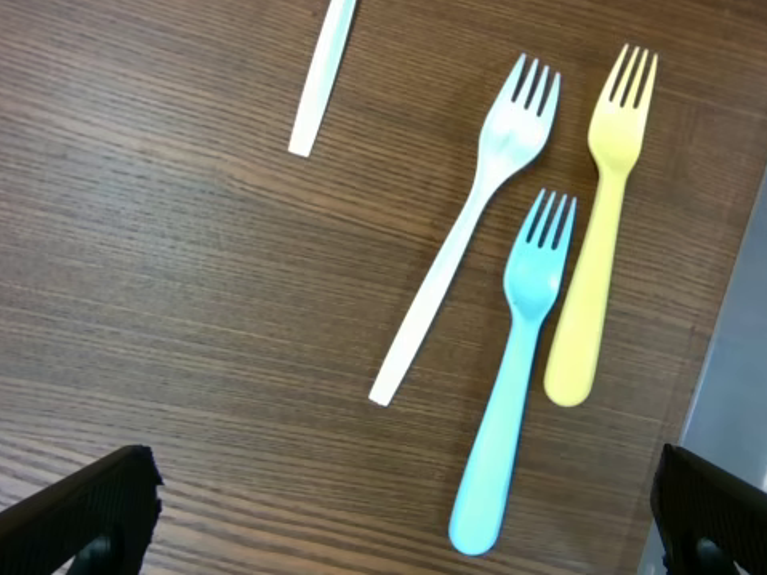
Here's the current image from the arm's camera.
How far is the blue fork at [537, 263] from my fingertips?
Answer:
15.2 cm
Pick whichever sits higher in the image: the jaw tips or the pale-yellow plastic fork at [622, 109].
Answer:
the pale-yellow plastic fork at [622, 109]
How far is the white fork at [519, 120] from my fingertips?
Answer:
17.0 cm
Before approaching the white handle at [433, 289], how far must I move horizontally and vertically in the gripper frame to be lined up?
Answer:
right: 1.2 cm, down: 2.8 cm
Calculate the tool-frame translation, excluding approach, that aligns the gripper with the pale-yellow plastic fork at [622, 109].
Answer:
right: 9.7 cm, up: 4.2 cm
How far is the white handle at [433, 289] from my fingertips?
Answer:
13.5 cm
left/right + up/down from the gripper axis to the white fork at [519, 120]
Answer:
right: 4.8 cm, up: 3.9 cm
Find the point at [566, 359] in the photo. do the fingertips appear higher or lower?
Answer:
lower
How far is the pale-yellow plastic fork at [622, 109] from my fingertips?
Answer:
20.4 cm
